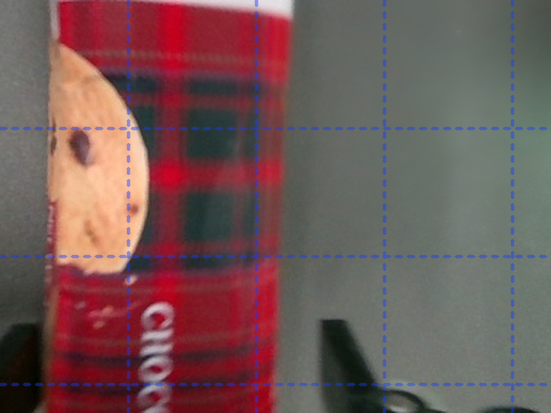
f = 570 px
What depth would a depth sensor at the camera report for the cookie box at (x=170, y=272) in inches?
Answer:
4.4 inches
